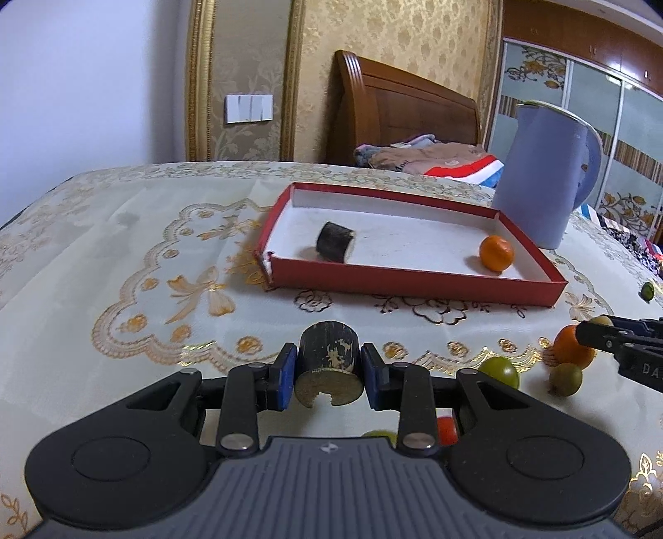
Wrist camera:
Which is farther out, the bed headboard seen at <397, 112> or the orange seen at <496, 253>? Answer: the bed headboard
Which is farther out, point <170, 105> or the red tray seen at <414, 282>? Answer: point <170, 105>
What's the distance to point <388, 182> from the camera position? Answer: ~58.0 cm
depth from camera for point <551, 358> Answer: ~22.5 cm
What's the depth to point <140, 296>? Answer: ~24.2 cm
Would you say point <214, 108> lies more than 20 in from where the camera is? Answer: yes
